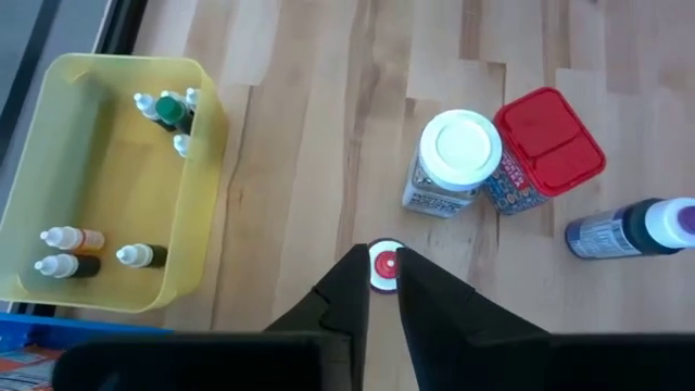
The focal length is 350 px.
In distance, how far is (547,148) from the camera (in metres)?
0.218

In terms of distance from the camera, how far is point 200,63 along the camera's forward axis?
33.8cm

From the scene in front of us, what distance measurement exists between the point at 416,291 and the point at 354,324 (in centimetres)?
2.4

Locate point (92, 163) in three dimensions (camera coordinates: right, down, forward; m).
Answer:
(-0.231, -0.032, 0.312)

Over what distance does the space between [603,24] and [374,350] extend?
35.7 centimetres

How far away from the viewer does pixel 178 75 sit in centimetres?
27.7

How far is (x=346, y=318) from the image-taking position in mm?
63

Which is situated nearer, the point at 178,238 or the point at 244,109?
the point at 178,238

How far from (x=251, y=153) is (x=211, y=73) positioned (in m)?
0.094

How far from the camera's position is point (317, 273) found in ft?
0.950

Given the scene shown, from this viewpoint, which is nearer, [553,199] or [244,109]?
[553,199]

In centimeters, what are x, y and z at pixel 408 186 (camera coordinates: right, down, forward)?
(4.1, -0.9, 24.6)

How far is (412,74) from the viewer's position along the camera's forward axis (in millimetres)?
323

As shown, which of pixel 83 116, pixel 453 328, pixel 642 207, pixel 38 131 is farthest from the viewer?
pixel 83 116

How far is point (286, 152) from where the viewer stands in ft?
1.028

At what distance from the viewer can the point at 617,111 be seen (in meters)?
0.305

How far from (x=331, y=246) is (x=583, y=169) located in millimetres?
186

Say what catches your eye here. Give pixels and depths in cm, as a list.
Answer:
- red tin (545, 147): 21.8 cm
- yellow tray (201, 163): 27.1 cm
- white-lidded spice jar (455, 163): 19.1 cm
- red-capped bottle (386, 267): 18.6 cm
